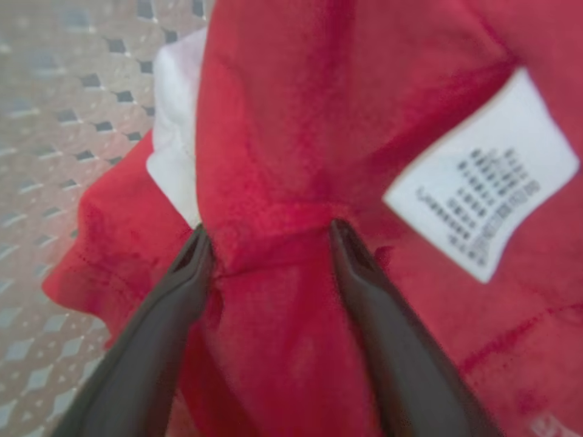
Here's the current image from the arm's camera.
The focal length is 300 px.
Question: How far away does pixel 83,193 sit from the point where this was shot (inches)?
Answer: Roughly 5 inches

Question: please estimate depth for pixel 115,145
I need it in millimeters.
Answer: Roughly 120 millimeters

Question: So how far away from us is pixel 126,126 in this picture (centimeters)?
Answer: Roughly 12 centimeters

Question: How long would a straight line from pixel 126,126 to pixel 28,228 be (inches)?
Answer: Roughly 2 inches

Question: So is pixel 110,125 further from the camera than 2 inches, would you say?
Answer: Yes

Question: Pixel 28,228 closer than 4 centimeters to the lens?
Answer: No

